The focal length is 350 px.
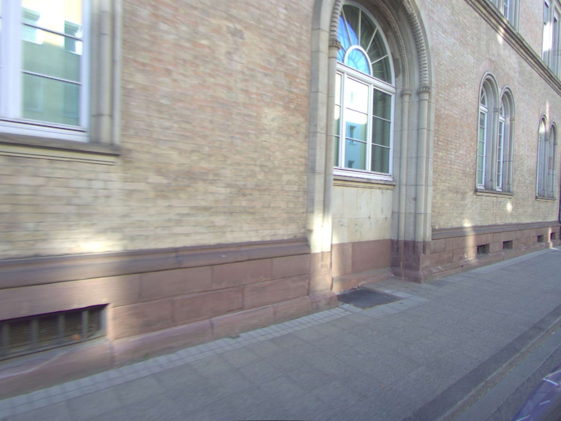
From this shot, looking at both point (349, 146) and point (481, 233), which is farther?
point (481, 233)

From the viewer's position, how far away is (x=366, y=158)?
19.8ft

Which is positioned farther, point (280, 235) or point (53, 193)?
point (280, 235)

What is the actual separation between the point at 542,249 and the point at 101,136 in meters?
13.3

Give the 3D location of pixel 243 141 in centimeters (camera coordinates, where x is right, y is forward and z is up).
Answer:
(-40, 377, 72)

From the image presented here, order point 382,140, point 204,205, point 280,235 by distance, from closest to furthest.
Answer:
point 204,205 < point 280,235 < point 382,140

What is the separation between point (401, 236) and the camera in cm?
653

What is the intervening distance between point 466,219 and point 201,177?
6.63 m

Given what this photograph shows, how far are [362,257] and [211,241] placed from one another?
3294mm

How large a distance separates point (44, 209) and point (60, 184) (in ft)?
0.69

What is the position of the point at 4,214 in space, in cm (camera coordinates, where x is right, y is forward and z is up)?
(-195, 243, -3)

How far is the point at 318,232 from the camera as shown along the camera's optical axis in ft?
14.8

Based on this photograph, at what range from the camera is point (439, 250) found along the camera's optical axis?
684 centimetres

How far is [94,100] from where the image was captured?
2855mm

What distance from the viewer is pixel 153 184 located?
10.3ft

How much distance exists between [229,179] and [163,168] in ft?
2.38

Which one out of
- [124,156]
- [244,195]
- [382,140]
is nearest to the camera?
[124,156]

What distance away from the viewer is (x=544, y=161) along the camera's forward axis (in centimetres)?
1264

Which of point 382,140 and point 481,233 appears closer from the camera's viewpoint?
point 382,140

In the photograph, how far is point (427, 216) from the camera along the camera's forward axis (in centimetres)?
648

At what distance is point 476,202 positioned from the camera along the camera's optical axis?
26.7 feet

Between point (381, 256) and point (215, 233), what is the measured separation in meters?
3.86

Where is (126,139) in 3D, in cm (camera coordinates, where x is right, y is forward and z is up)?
(-133, 297, 59)
